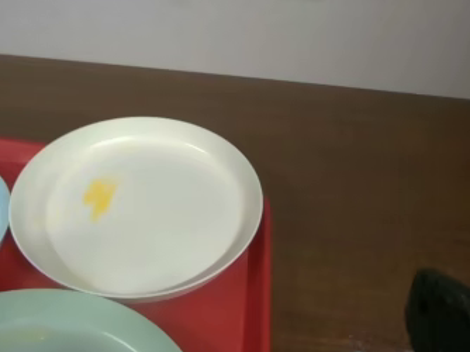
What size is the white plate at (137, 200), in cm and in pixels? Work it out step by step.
Real size ≈ 18.3 cm
Opposite edges: (10, 208), (262, 208)
Size in pixels = 262 − 10 = 252 px
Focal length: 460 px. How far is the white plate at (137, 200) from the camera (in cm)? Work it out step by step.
Distance from the camera = focal length × real size ÷ size in pixels = 460 × 18.3 ÷ 252 = 33.4 cm
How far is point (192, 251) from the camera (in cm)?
32.3
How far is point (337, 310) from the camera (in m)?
0.29
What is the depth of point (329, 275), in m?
0.32
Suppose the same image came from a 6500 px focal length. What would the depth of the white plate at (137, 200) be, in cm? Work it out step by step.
Distance from the camera = focal length × real size ÷ size in pixels = 6500 × 18.3 ÷ 252 = 472.0 cm
